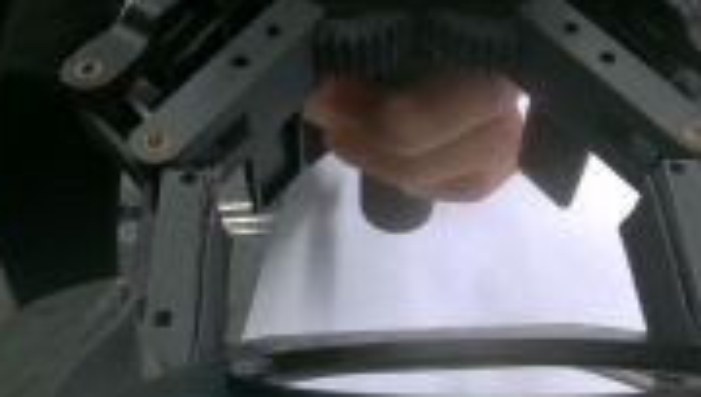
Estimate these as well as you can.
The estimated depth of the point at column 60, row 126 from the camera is 36.4 cm.
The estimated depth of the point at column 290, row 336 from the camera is 28.9 cm.
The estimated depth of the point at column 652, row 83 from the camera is 16.2 cm.
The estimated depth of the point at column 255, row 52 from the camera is 16.7 cm.
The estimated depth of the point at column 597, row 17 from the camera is 18.8 cm.
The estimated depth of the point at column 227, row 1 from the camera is 18.1 cm.
